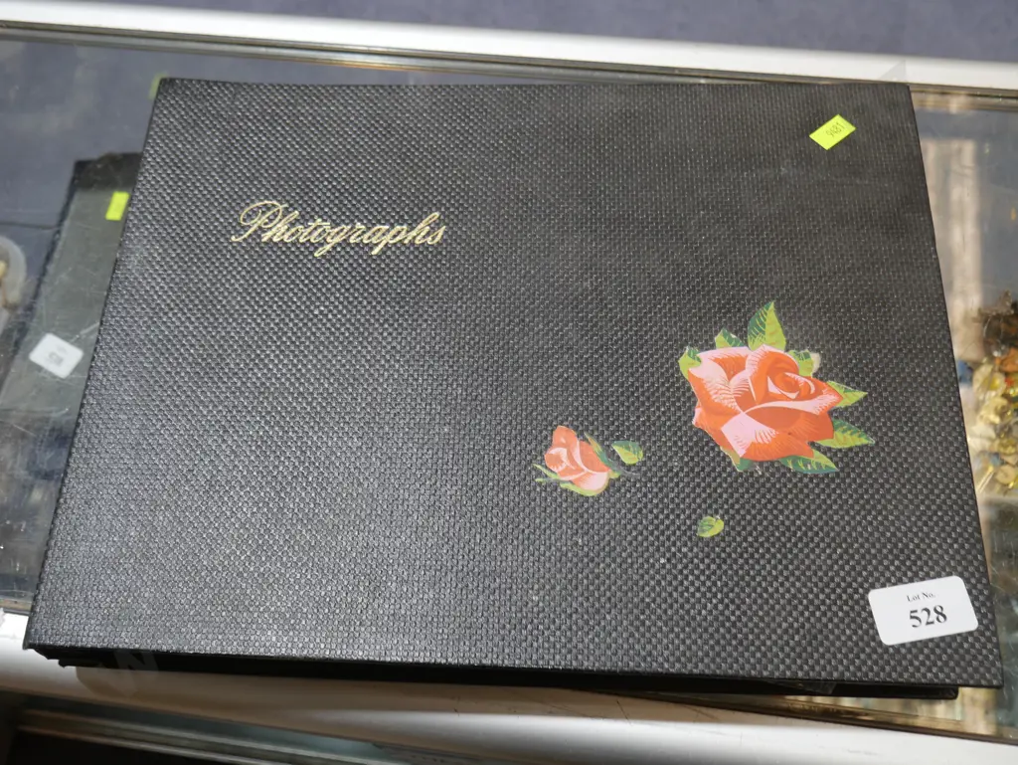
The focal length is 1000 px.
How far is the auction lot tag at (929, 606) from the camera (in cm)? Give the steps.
Edge pixels: (874, 620), (972, 603)
Physical size ≈ 3.9 cm
Size in the image = √((972 - 874)² + (620 - 603)²) = 99 px
Distance from the camera = focal length · physical size / size in the image = 1000 · 3.9 / 99 = 39.4 cm
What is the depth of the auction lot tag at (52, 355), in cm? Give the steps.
Edge pixels: (35, 344), (75, 367)
Physical size ≈ 2.9 cm
Size in the image = √((75 - 35)² + (367 - 344)²) = 46 px
Distance from the camera = focal length · physical size / size in the image = 1000 · 2.9 / 46 = 63.0 cm
